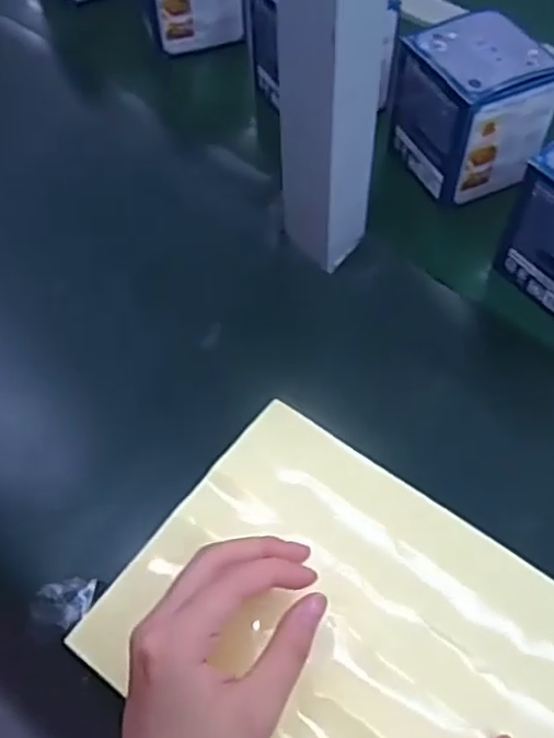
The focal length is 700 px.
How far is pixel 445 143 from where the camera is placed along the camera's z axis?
0.462m

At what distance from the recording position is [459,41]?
0.447 metres

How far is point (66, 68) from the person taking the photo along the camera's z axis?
68.0cm

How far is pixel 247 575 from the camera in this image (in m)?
0.297

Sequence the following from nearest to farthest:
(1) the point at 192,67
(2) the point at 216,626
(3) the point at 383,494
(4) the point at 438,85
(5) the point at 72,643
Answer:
(2) the point at 216,626
(5) the point at 72,643
(3) the point at 383,494
(4) the point at 438,85
(1) the point at 192,67

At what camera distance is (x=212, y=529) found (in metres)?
0.370

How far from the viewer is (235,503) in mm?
374

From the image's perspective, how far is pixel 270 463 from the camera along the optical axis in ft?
1.275

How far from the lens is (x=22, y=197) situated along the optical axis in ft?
2.392

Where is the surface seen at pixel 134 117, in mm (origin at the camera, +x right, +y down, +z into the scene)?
(-140, -247, 687)

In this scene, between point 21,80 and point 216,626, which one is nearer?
point 216,626

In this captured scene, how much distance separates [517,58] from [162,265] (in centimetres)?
41.7

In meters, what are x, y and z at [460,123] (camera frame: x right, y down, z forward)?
(0.118, -0.158, 0.438)

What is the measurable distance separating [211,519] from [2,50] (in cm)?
53.9

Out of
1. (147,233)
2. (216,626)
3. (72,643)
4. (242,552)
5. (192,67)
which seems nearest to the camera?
(216,626)

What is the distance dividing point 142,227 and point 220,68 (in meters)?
0.181

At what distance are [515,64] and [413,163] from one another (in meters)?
0.101

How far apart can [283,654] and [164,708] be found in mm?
51

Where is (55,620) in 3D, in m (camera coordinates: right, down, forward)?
(-0.109, 0.124, 0.354)

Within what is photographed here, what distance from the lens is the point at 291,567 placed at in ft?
0.995

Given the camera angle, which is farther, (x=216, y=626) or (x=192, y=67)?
(x=192, y=67)

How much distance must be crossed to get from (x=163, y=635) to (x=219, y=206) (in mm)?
503
